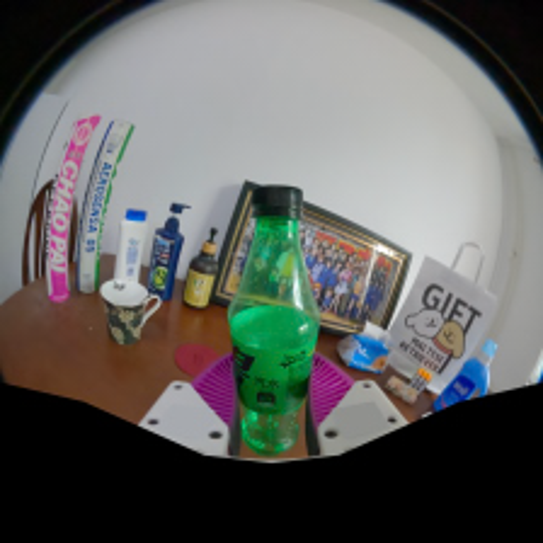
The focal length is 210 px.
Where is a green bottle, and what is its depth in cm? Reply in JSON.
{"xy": [275, 318], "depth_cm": 9.6}
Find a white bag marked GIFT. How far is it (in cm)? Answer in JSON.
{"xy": [444, 313], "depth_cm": 45.0}
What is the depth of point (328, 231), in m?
0.610
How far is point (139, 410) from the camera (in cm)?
19.4
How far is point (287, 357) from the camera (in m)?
0.097
